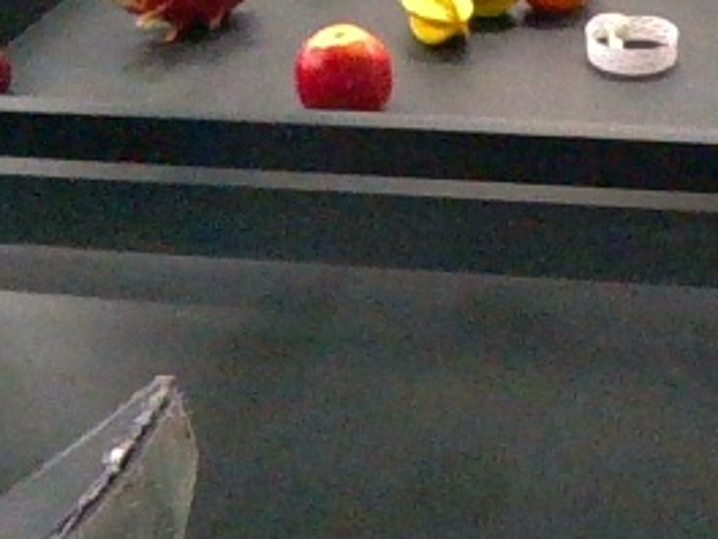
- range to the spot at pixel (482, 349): 77 centimetres
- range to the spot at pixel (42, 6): 134 centimetres
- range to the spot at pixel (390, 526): 66 centimetres
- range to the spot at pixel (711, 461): 66 centimetres
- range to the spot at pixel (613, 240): 80 centimetres
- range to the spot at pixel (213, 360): 80 centimetres
